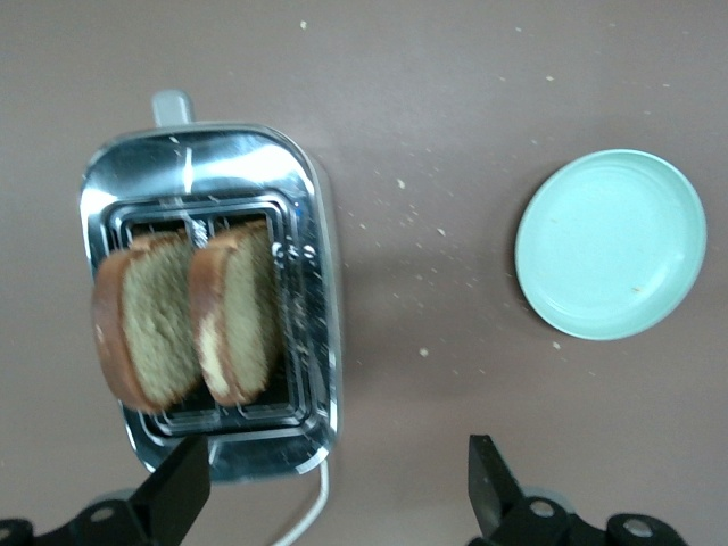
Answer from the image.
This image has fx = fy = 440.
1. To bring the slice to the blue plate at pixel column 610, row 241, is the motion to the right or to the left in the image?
right
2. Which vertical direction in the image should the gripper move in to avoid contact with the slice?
down
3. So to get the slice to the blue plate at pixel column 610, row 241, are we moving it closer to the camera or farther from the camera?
farther
